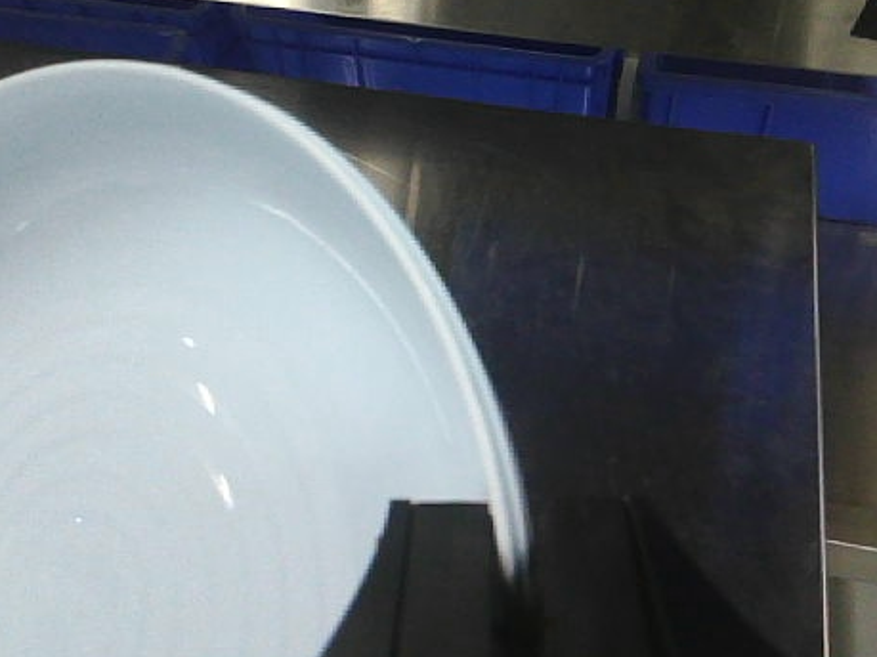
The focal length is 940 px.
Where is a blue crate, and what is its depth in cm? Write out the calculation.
Pixel: (363, 54)
Opposite edges: (238, 39), (613, 84)
Apparent span = sqrt((613 - 238)**2 + (84 - 39)**2) = 378 px
Actual span ~ 42.6 cm
Depth = focal length * actual span / apparent span = 940 * 42.6 / 378 = 105.9 cm
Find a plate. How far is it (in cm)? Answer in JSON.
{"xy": [190, 352], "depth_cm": 17.8}
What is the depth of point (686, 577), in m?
0.10
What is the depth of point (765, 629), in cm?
32.5
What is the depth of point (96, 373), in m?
0.18
